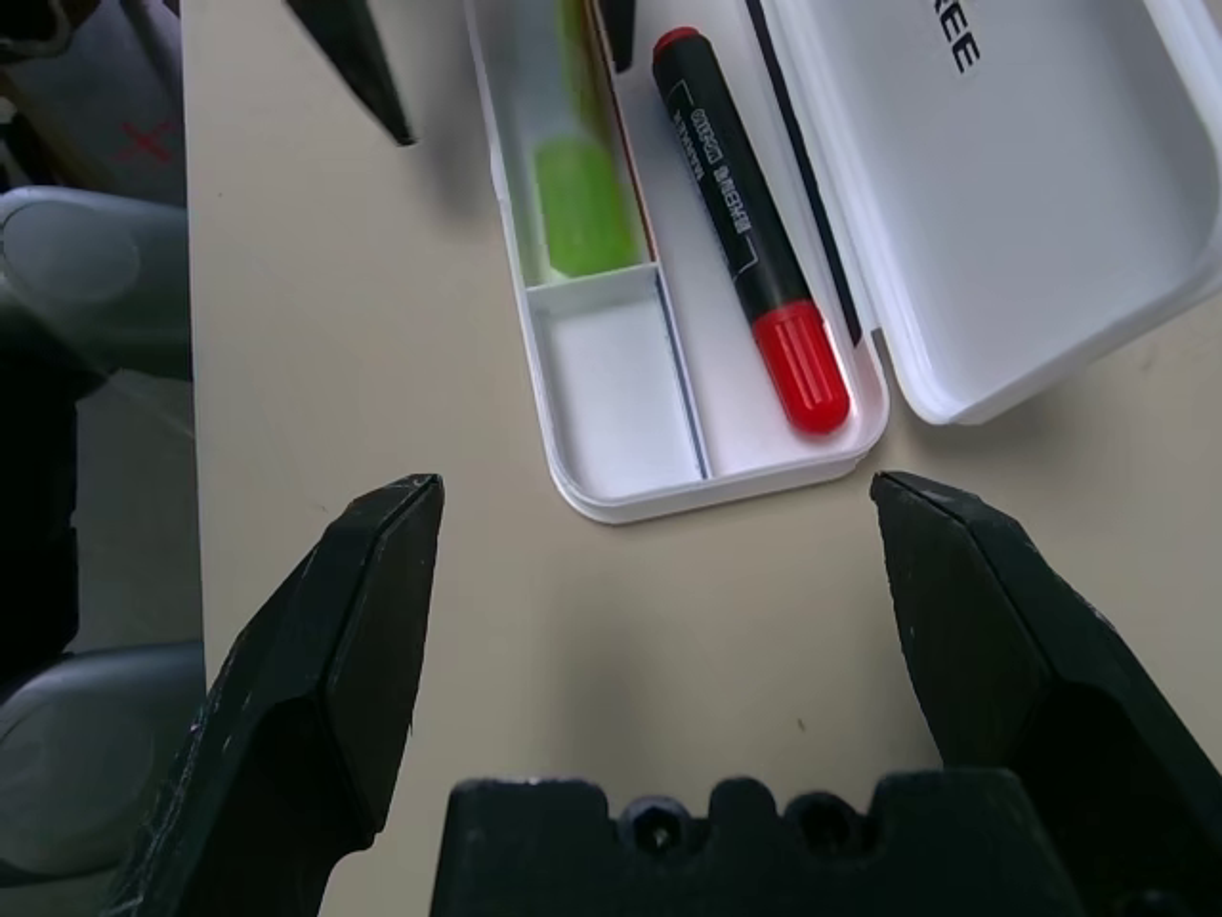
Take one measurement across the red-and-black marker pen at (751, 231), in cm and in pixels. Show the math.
Real size ≈ 1.7 cm
Edge pixels: (720, 244), (780, 219)
Apparent size = √((780 − 720)² + (244 − 219)²) = 65 px
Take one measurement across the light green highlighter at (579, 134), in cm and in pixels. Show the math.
Real size ≈ 2.1 cm
Edge pixels: (538, 142), (609, 129)
Apparent size = √((609 − 538)² + (142 − 129)²) = 72 px
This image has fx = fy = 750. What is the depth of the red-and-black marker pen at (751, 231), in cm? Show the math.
Distance from the camera = focal length × real size / apparent size = 750 × 1.7 / 65 = 19.6 cm
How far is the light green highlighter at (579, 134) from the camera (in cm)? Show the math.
Distance from the camera = focal length × real size / apparent size = 750 × 2.1 / 72 = 21.9 cm
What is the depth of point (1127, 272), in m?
0.122
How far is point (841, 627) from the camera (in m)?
0.181
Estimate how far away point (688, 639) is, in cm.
18.3
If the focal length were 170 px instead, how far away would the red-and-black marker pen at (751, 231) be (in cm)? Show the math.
Distance from the camera = focal length × real size / apparent size = 170 × 1.7 / 65 = 4.4 cm
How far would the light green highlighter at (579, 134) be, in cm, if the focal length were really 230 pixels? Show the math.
Distance from the camera = focal length × real size / apparent size = 230 × 2.1 / 72 = 6.7 cm
